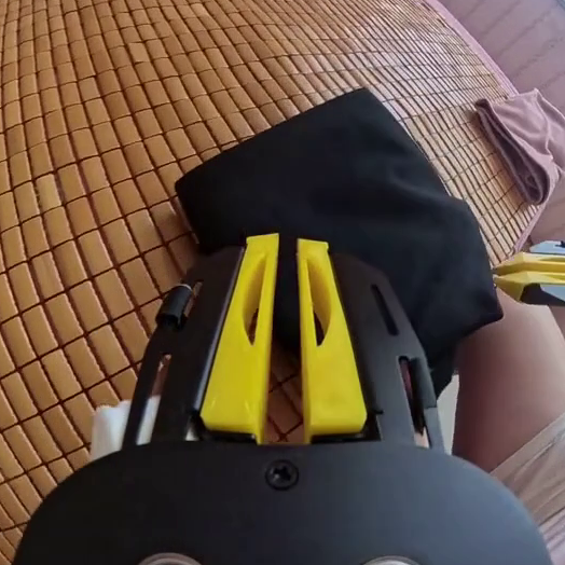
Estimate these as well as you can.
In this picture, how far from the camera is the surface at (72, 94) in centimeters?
25.9 centimeters.
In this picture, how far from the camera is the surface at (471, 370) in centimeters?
40.0 centimeters.
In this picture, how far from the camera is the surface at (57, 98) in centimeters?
25.1 centimeters.
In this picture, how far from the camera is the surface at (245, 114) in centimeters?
32.9 centimeters.
